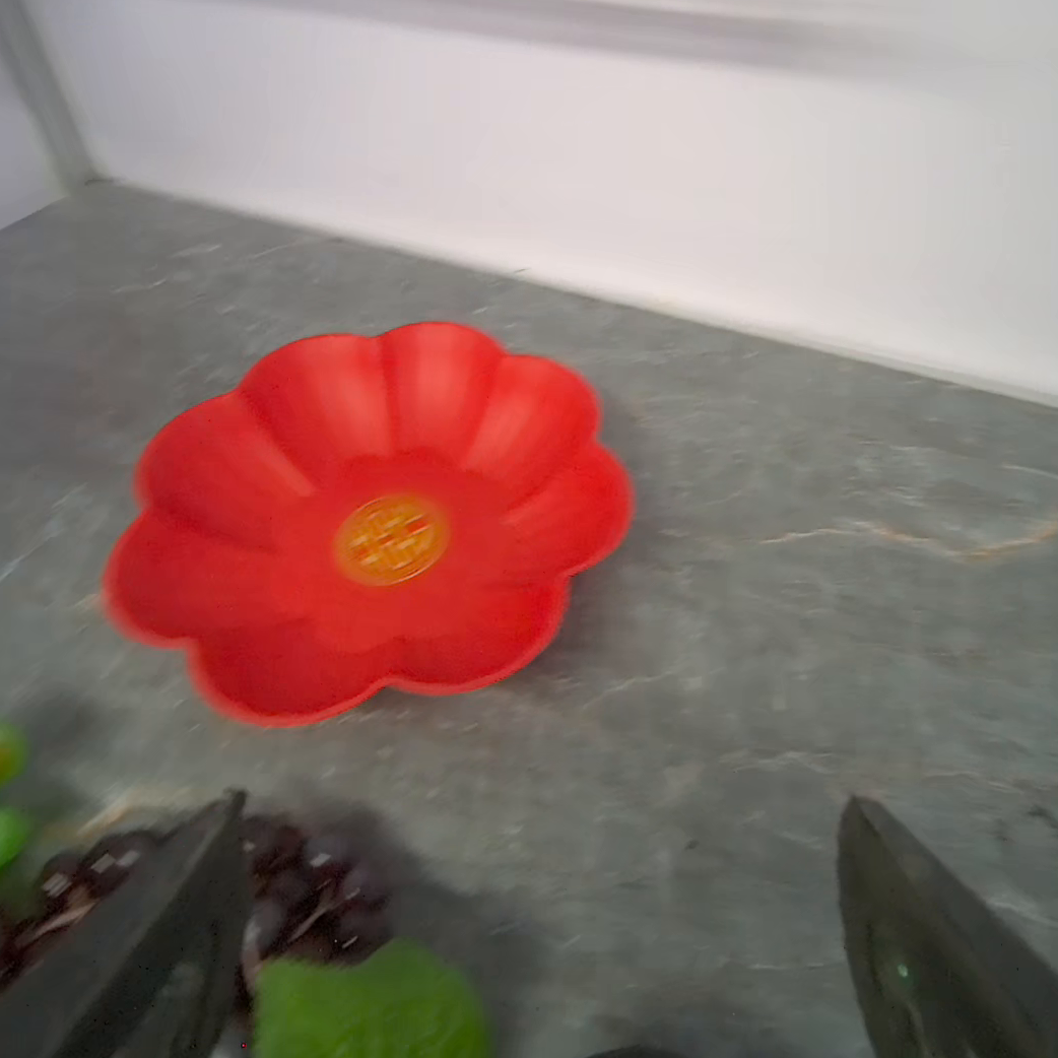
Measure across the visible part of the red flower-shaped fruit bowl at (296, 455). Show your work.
True size ≈ 24.8 cm
Edges: (105, 573), (623, 466)
Apparent size = √((623 - 105)² + (573 - 466)²) = 529 px
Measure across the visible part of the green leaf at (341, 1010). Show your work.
True size ≈ 6.5 cm
Edges: (255, 1010), (483, 1010)
Apparent size = 483 - 255 = 228 px
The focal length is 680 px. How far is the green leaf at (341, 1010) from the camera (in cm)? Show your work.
Distance = focal length × true size / apparent size = 680 × 6.5 / 228 = 19.4 cm
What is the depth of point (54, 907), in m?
0.242
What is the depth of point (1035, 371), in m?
0.463
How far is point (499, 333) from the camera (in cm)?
52.1
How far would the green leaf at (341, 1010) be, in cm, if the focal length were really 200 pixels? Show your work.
Distance = focal length × true size / apparent size = 200 × 6.5 / 228 = 5.7 cm
